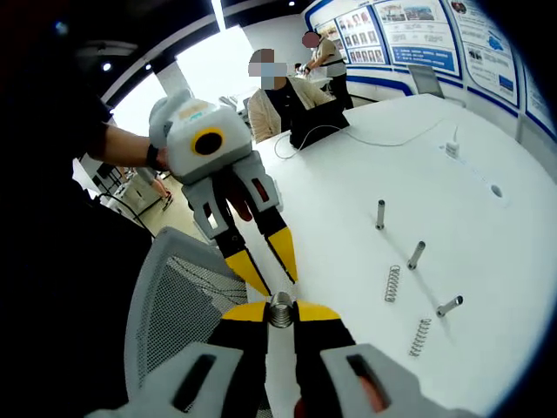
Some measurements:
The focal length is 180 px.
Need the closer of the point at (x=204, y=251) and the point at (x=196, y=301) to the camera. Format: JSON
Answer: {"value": "point at (x=196, y=301)"}
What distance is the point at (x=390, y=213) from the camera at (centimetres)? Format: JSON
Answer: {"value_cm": 29}
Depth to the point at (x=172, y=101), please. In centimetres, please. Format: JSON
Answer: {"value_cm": 11}
